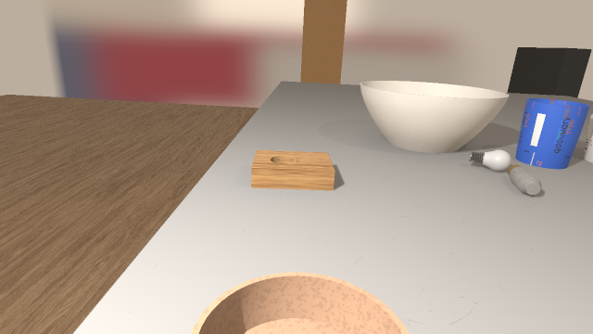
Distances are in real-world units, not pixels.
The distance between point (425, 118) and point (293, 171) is 19 cm.
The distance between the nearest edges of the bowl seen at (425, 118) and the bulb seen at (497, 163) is 3 cm.
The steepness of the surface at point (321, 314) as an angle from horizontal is 78°.
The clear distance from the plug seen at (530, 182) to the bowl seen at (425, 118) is 7 cm.
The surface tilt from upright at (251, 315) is 11°.
